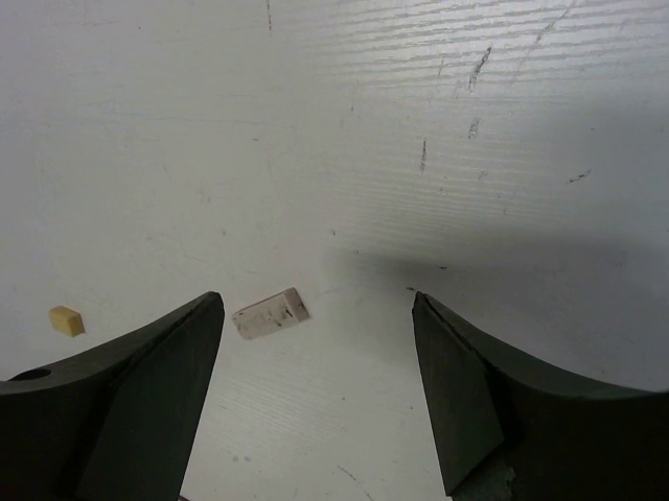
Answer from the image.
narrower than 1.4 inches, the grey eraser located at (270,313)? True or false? true
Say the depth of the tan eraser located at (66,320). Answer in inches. ~15.5 inches
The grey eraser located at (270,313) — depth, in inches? ~10.1 inches
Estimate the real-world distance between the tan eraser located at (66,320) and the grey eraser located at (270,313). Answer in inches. ~10.2 inches
